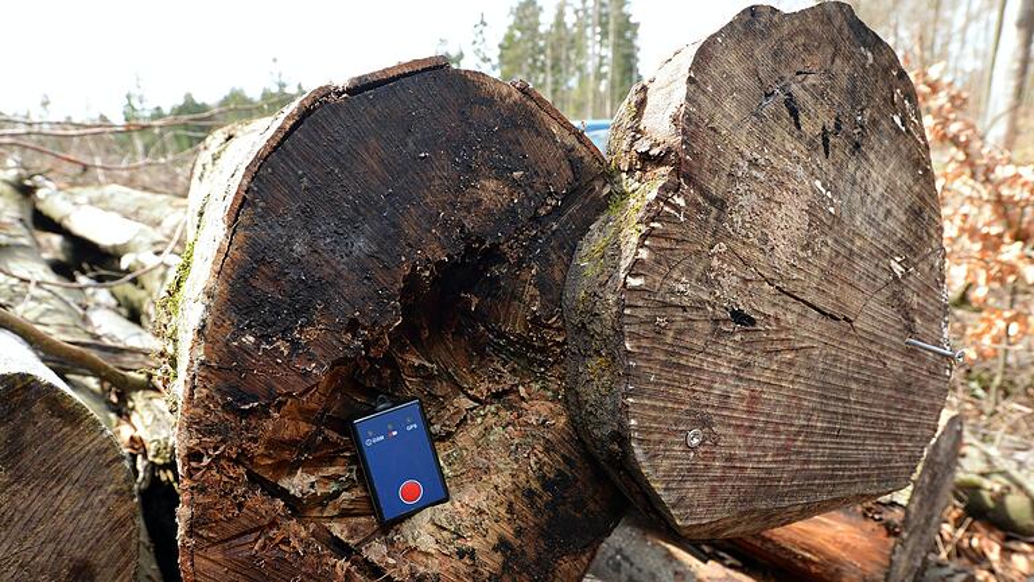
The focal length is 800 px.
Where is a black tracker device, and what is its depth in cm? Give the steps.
Position in the image: (399, 460)
Opposite edges: (384, 402), (412, 513)
Size in the image = sqrt((412 - 384)**2 + (513 - 402)**2) = 114 px
Actual size ~ 8.1 cm
Distance = focal length * actual size / size in the image = 800 * 8.1 / 114 = 56.8 cm
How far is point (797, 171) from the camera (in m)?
0.626
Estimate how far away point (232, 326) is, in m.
0.495
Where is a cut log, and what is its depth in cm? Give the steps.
Position in the image: (123, 232)
Opposite edges: (43, 183), (173, 270)
Size in the image = sqrt((173 - 43)**2 + (270 - 183)**2) = 156 px
Actual size ~ 30.2 cm
Distance = focal length * actual size / size in the image = 800 * 30.2 / 156 = 154.9 cm
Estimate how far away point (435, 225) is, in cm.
54.9
